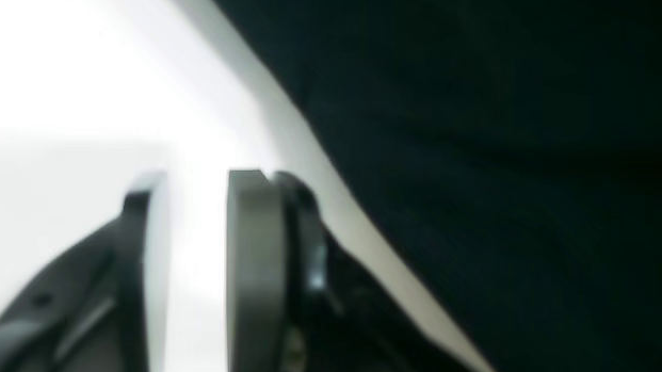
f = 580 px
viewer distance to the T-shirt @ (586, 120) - 6 inches.
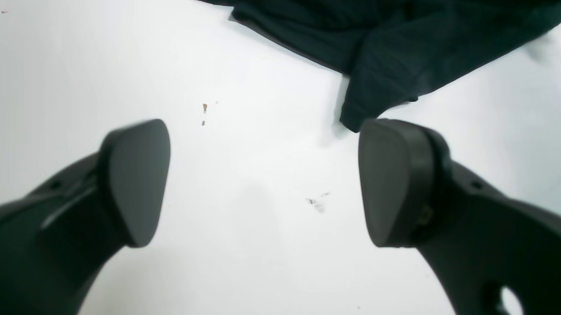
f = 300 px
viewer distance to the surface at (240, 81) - 11 inches.
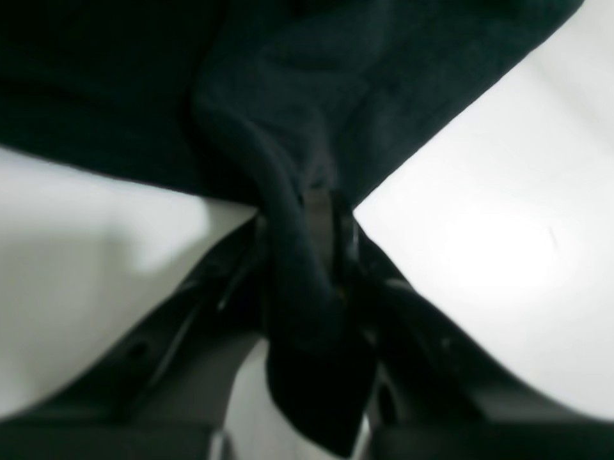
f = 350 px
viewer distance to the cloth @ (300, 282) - 3 inches.
